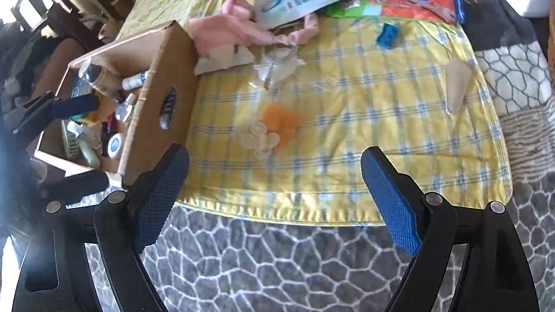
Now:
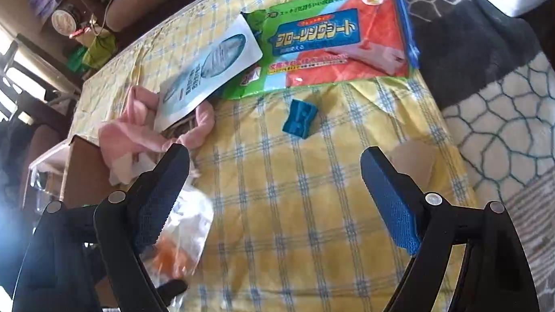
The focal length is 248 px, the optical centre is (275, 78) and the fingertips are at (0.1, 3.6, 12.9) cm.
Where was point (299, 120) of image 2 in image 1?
[388, 36]
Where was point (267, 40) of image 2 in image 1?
out of view
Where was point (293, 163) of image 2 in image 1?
[382, 63]
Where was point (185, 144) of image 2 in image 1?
[298, 39]
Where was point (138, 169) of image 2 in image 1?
[236, 59]
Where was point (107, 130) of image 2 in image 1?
[210, 22]
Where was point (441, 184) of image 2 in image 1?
[473, 89]
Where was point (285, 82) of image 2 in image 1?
[379, 11]
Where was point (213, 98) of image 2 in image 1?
[319, 13]
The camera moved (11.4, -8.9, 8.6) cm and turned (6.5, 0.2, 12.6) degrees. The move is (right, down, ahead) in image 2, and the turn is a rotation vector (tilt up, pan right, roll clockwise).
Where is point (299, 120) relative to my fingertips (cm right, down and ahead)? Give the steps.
Same point in image 1: (388, 36)
Lens distortion: too large to triangulate
Depth ≈ 21.8 cm
Right of the camera = (x - centre x) × depth / focal length = (299 - 275) × 21.8 / 248 = 2.1 cm
Down from the camera = (y - centre y) × depth / focal length = (120 - 78) × 21.8 / 248 = 3.7 cm
From the fingertips = (right, down, depth) - fingertips = (2.1, 3.7, 21.8) - (0.1, 3.6, 12.9) = (2.0, 0.1, 8.9) cm
Would the fingertips close on that exact spot? no
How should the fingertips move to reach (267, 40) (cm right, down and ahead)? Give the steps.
Same point in image 1: out of view, so can't triangulate
Depth ≈ 28.1 cm
Right of the camera = (x - centre x) × depth / focal length = (267 - 275) × 28.1 / 248 = -0.9 cm
Down from the camera = (y - centre y) × depth / focal length = (40 - 78) × 28.1 / 248 = -4.3 cm
From the fingertips = (right, down, depth) - fingertips = (-0.9, -4.3, 28.1) - (0.1, 3.6, 12.9) = (-1.0, -7.9, 15.2) cm
Would the fingertips close on that exact spot? no
